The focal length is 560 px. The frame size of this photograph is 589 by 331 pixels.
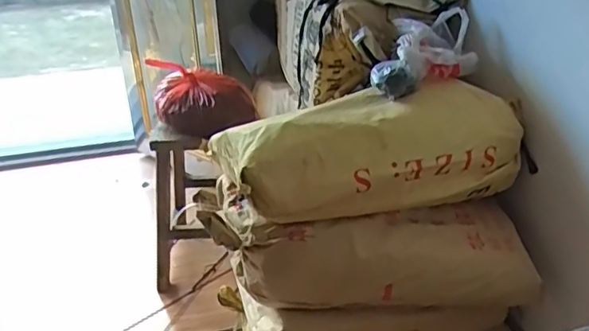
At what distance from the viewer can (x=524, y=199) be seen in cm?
126.2

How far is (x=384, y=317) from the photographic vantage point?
114.3 cm

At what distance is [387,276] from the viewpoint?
1118 millimetres

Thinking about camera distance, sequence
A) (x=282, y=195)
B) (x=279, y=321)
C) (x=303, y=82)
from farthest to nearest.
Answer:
(x=303, y=82)
(x=279, y=321)
(x=282, y=195)

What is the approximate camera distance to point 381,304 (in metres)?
1.135

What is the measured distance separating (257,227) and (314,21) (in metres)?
0.677

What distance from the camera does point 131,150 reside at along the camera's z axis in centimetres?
277.3

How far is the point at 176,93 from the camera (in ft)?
5.162

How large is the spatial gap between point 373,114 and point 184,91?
2.131 ft

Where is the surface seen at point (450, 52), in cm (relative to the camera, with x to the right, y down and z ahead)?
(36.0, -26.1, 129.9)

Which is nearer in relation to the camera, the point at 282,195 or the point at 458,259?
the point at 282,195

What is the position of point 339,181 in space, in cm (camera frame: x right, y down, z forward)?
(8.5, 3.1, 105.7)

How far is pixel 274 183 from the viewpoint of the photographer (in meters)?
1.013

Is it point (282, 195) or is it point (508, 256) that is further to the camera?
point (508, 256)

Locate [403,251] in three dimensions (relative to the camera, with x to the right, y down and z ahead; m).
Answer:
(0.216, 0.170, 1.116)

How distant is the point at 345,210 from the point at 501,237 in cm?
38.4

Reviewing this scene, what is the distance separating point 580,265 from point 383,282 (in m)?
0.446

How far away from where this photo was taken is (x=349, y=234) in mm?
1087

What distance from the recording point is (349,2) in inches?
54.06

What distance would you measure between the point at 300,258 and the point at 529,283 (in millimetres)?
497

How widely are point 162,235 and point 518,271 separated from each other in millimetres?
982

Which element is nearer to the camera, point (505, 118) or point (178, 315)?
point (505, 118)

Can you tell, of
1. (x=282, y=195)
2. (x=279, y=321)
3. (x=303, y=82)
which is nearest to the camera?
(x=282, y=195)
